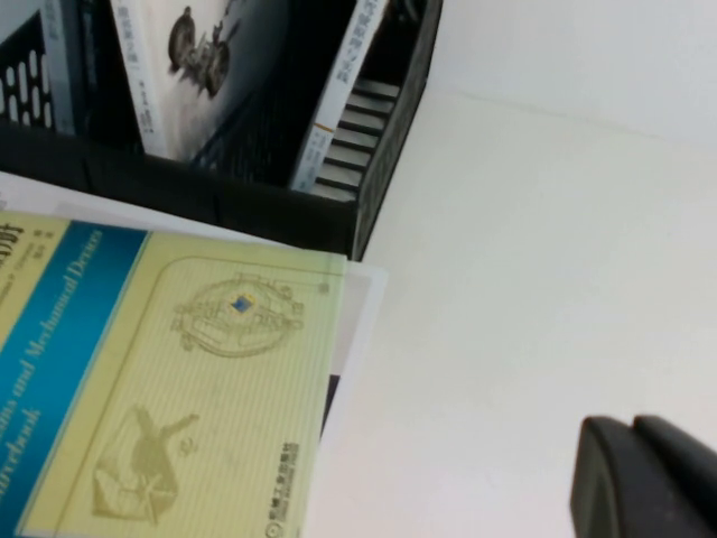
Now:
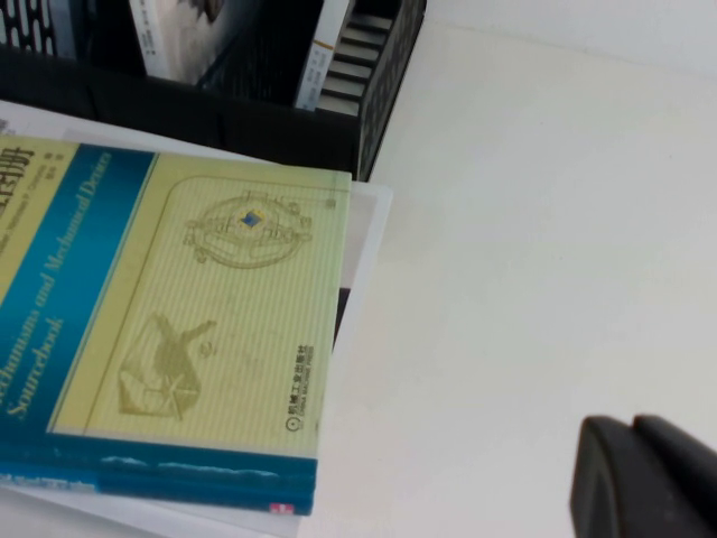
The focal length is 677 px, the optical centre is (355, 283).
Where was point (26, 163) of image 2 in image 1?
[14, 240]
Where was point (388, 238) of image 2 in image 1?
[383, 316]
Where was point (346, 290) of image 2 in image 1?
[336, 378]
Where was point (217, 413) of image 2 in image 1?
[194, 518]
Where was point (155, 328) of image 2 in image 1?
[134, 422]
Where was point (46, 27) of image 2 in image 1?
[45, 93]
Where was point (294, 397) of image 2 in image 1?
[275, 500]
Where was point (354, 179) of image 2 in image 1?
[349, 259]
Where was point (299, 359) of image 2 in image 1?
[283, 458]
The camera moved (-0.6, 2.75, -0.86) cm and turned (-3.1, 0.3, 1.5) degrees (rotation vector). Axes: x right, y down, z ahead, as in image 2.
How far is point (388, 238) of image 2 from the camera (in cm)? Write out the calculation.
Match in image 1: (383, 316)
Lens distortion: small
Corrected for the turn = (383, 316) rotated by (3.1, -0.3, -1.5) degrees = (380, 279)
Shift in y = 279 - 238 = 41 px
Pixels from centre = 279 - 283 = -4 px
Depth = (focal length * move down - pixels from centre * move ahead) / shift = (677 * 2.75 - (-4) * (-0.86)) / 41 = (1861.75 - 3.44) / 41 = 1858.31 / 41 = 45.3 cm
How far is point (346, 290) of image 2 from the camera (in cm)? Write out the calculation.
Match in image 1: (336, 378)
Lens distortion: small
Corrected for the turn = (336, 378) rotated by (3.1, -0.3, -1.5) degrees = (335, 341)
Shift in y = 341 - 290 = 51 px
Pixels from centre = 341 - 283 = 58 px
Depth = (focal length * move down - pixels from centre * move ahead) / shift = (677 * 2.75 - 58 * (-0.86)) / 51 = (1861.75 - (-49.88)) / 51 = 1911.63 / 51 = 37.5 cm
